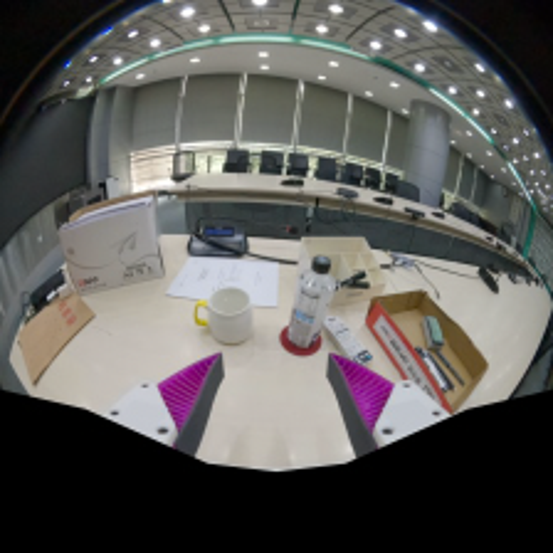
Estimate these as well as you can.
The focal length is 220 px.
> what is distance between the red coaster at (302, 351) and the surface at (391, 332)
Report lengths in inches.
7.9 in
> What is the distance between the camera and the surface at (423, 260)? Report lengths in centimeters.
86.9 cm
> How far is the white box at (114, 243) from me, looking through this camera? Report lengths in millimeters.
439 mm
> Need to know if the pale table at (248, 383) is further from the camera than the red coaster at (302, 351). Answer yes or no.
no
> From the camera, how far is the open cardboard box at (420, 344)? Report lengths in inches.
17.4 in
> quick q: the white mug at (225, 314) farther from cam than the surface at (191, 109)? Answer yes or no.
no
